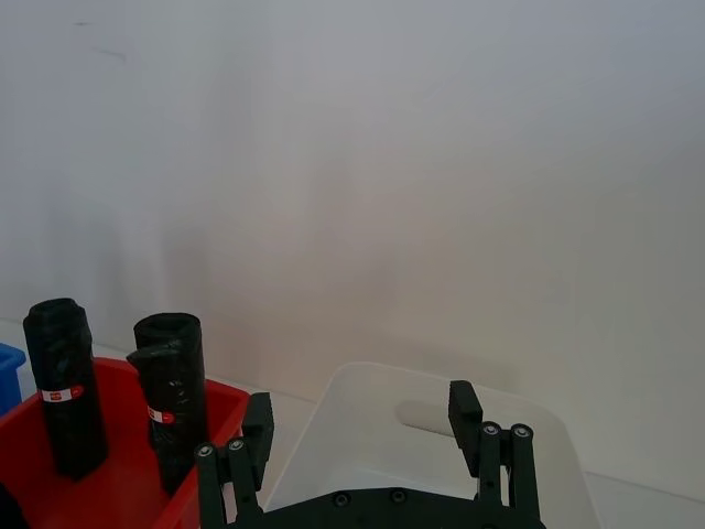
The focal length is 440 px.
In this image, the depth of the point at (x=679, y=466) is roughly 16.6 in.
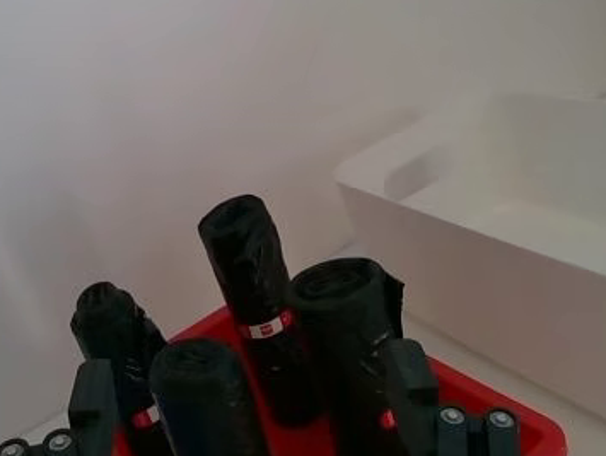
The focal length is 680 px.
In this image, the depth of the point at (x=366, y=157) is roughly 23.0 in.
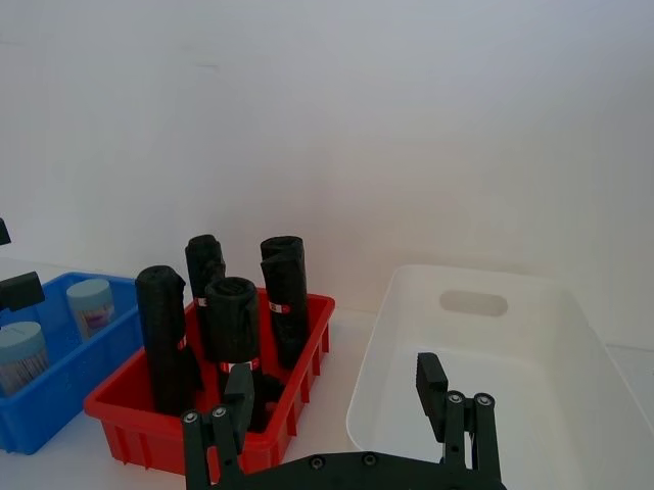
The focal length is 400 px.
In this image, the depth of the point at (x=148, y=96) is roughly 23.0 in.
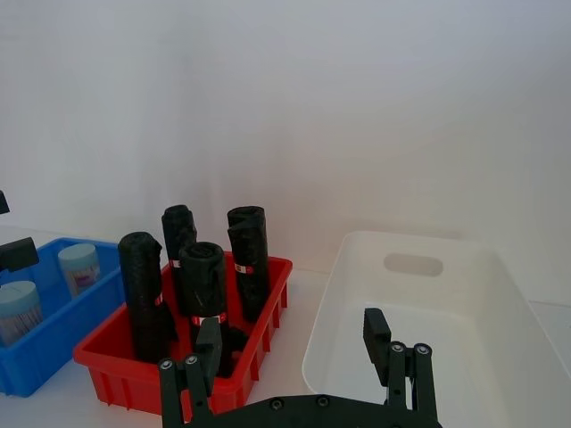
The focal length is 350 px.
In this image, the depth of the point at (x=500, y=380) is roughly 14.5 in.
